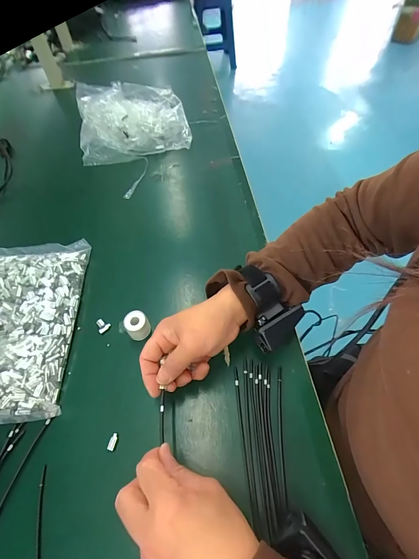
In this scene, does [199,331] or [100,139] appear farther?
[100,139]

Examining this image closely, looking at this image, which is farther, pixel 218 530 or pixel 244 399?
pixel 244 399

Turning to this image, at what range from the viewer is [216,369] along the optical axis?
36.7cm

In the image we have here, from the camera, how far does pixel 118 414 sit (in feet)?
1.13

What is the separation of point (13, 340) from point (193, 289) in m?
0.24

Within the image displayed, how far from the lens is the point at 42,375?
34.9 centimetres

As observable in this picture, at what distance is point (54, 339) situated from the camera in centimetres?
37.2

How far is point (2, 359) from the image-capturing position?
0.35m

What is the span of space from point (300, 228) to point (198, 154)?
36.7 cm

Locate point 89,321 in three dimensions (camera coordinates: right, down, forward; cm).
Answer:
(-17.1, 5.9, 40.9)

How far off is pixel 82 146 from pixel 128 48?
58.9cm

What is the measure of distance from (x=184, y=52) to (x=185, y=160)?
1.735ft

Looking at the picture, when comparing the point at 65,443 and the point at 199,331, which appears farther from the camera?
the point at 65,443

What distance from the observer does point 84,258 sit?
18.07 inches

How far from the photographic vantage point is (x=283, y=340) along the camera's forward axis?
349mm

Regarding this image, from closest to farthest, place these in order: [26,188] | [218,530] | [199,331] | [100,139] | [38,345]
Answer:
[218,530] < [199,331] < [38,345] < [100,139] < [26,188]

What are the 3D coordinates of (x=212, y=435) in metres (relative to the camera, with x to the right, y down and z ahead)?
(0.003, 0.176, 0.325)

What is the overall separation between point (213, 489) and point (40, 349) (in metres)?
0.27

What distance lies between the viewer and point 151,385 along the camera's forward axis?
30.2 centimetres

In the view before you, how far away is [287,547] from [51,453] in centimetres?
25.9

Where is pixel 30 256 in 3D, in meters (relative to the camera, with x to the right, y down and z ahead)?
(-0.276, -0.035, 0.442)

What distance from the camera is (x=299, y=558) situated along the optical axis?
0.21 m

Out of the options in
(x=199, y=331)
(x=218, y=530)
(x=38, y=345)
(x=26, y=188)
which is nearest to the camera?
(x=218, y=530)
